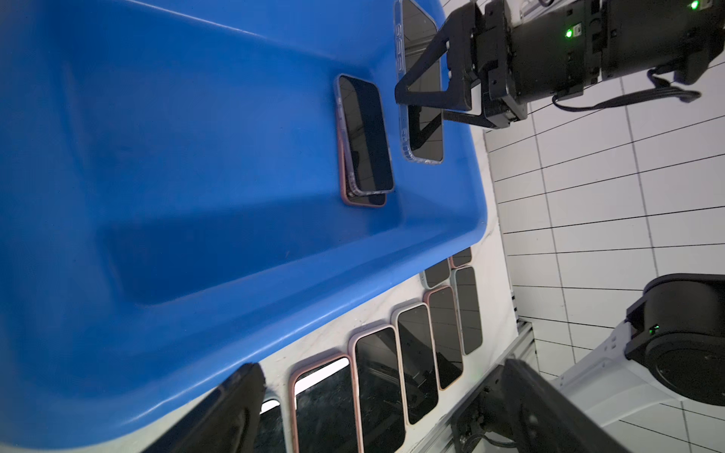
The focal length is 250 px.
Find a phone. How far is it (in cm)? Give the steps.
Location: (361, 123)
Edge pixels: (353, 77), (373, 194)
Size in pixels = sqrt((373 - 353)^2 + (194 - 77)^2) = 119 px
Physical size: about 15.2 cm
Depth = focal length * physical size / size in pixels = 250 * 15.2 / 119 = 31.9 cm
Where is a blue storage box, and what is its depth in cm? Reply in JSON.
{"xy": [184, 244], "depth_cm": 22.2}
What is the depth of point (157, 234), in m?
0.210
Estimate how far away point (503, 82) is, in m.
0.169
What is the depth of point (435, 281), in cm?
43.8
